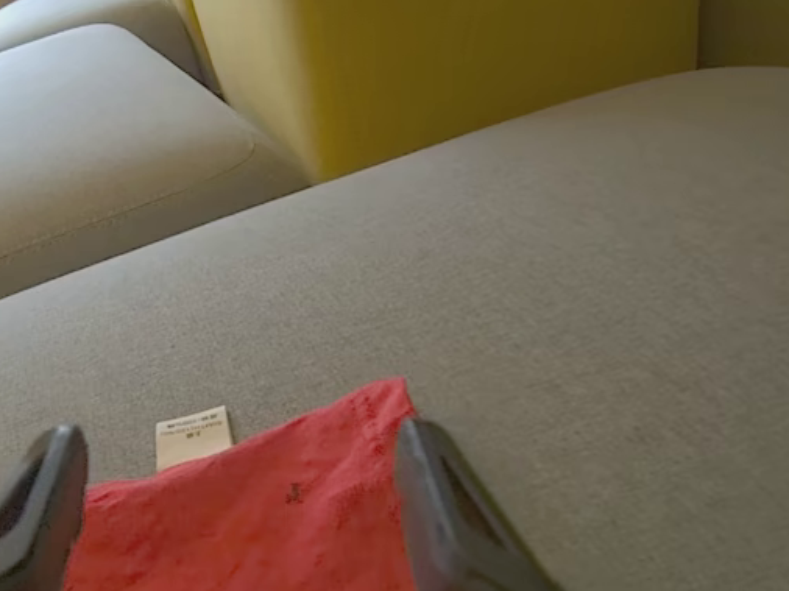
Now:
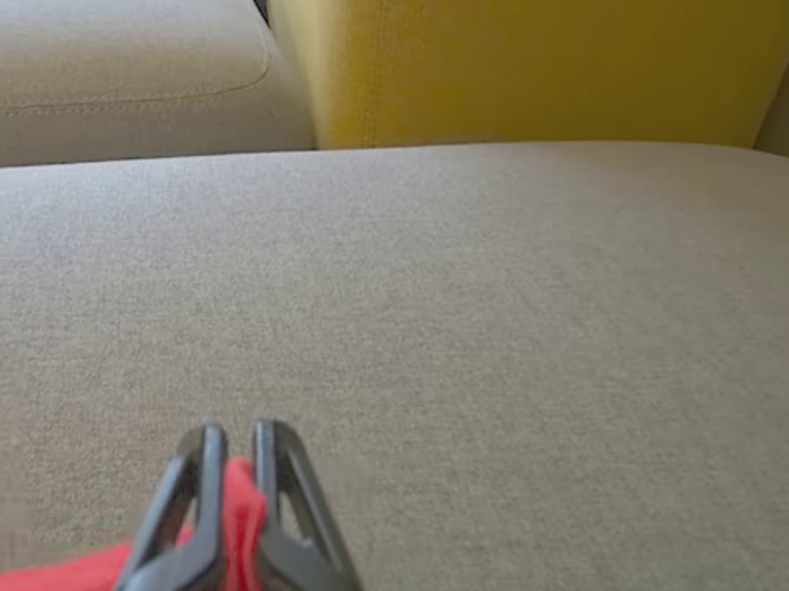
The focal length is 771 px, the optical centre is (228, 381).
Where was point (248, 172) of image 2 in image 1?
[271, 211]
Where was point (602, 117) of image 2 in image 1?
[554, 90]
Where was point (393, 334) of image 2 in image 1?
[434, 274]
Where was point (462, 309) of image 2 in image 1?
[483, 242]
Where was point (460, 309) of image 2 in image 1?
[481, 242]
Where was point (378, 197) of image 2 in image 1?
[385, 193]
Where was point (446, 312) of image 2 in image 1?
[471, 248]
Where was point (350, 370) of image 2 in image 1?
[408, 306]
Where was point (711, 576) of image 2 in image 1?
[746, 350]
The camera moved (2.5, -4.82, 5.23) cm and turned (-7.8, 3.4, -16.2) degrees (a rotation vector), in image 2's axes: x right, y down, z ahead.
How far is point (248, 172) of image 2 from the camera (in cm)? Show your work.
Match in image 1: (271, 211)
Lens distortion: small
With the camera's turn undone = (271, 211) rotated by (7.8, -3.4, 16.2) degrees = (289, 112)
Parallax in y = 112 − 172 = -60 px
Pixels from centre = 112 − 381 = -269 px
Depth = (focal length × move down − pixels from centre × move ahead) / parallax = (771 × (-4.82) − (-269) × 5.23) / (-60) = (-3716.22 − (-1406.87)) / (-60) = -2309.35 / (-60) = 38.5 cm
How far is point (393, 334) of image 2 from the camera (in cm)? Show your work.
Match in image 1: (434, 274)
Lens distortion: small
With the camera's turn undone = (434, 274) rotated by (7.8, -3.4, 16.2) degrees = (427, 225)
Parallax in y = 225 − 334 = -109 px
Pixels from centre = 225 − 381 = -156 px
Depth = (focal length × move down − pixels from centre × move ahead) / parallax = (771 × (-4.82) − (-156) × 5.23) / (-109) = (-3716.22 − (-815.88)) / (-109) = -2900.34 / (-109) = 26.6 cm
